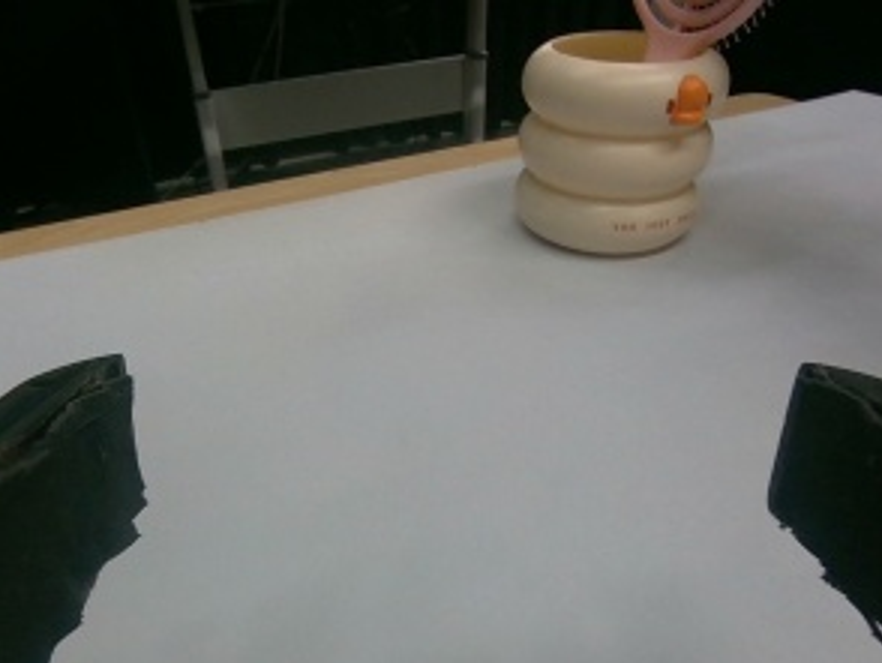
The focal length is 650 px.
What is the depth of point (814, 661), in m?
0.17
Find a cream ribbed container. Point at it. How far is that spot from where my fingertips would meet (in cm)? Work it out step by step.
Where the fingertips would meet: pixel (452, 398), depth ≈ 11.2 cm
Cream ribbed container: pixel (616, 133), depth ≈ 31.1 cm
Forward = object depth − fingertip depth = 31.1 − 11.2 = 19.9 cm
Right of the fingertips ≈ 9.8 cm
Down from the fingertips ≈ -11.5 cm
Straight-line distance = √(forward² + right² + down²) = √(19.9² + 9.8² + (-11.5)²) = 25.0 cm
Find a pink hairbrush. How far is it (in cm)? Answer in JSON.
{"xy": [676, 37], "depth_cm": 31.3}
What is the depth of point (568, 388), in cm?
26.5
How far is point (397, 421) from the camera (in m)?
0.25
